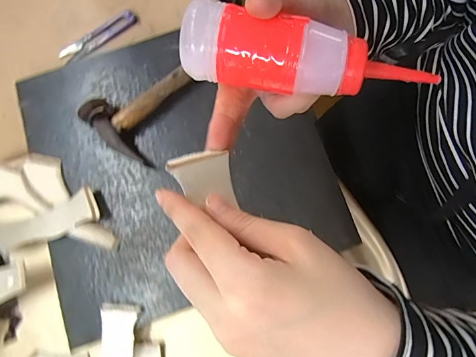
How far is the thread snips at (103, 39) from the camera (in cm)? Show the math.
Opposite edges: (62, 60), (136, 14)
Physical size ≈ 10.8 cm
Size in pixels = sqrt((136 - 62)^2 + (60 - 14)^2) = 87 px
Focal length ≈ 380 px
Depth = focal length * physical size / size in pixels = 380 * 10.8 / 87 = 47.2 cm
